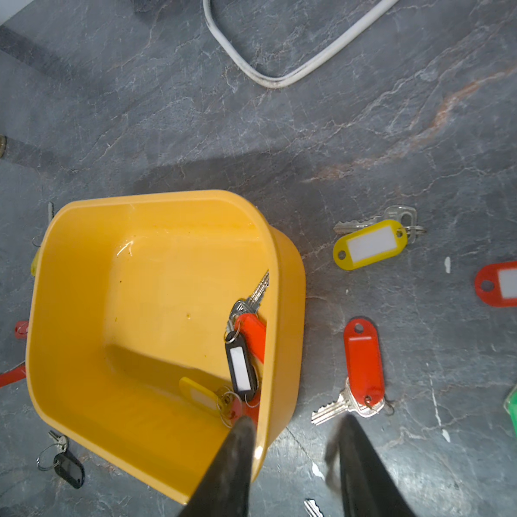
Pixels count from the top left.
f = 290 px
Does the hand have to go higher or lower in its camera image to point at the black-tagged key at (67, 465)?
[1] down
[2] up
1
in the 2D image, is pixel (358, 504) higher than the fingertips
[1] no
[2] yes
1
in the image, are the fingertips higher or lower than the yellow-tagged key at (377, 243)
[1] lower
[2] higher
1
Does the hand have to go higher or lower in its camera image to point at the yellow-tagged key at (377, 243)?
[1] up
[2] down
1
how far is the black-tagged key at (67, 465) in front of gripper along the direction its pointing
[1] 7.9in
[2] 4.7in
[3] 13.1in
2
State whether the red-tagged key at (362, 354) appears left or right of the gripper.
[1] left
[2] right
2
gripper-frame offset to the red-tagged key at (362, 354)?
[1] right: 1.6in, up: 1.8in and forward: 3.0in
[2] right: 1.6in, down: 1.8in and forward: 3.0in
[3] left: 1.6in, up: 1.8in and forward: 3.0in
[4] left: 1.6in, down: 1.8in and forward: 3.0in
2
